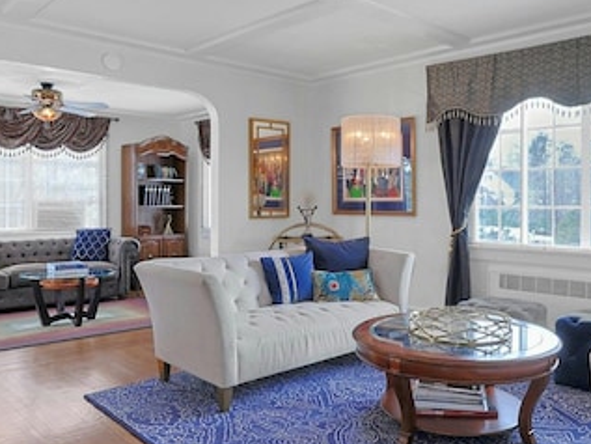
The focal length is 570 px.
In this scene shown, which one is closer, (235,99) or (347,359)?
(347,359)

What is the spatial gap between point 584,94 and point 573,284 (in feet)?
4.82

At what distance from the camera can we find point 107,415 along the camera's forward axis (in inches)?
129

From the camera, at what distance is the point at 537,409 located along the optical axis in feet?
10.4

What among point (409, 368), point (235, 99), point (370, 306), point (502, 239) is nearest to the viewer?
point (409, 368)

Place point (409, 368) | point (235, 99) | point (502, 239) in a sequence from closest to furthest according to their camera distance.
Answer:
point (409, 368)
point (502, 239)
point (235, 99)

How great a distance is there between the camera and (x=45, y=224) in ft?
26.2

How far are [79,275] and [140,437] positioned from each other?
118 inches

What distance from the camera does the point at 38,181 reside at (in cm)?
793

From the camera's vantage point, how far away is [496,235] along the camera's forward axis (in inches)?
196

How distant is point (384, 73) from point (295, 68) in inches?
37.2

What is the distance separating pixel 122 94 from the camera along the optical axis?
7.18m

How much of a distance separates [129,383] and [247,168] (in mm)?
2751

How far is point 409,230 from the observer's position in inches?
219

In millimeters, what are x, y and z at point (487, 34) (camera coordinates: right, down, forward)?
(1609, -1568, 4636)

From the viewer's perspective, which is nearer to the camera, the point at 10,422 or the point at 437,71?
the point at 10,422

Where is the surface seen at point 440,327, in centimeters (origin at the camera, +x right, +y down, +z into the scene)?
(79, 57, 304)

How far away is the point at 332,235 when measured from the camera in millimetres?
6279

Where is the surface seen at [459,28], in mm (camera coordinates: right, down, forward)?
(1335, -1567, 4507)

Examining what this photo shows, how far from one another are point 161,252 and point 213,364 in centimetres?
526

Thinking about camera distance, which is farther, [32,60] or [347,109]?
[347,109]

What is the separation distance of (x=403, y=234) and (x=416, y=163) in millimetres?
716

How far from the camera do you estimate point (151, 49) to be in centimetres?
515
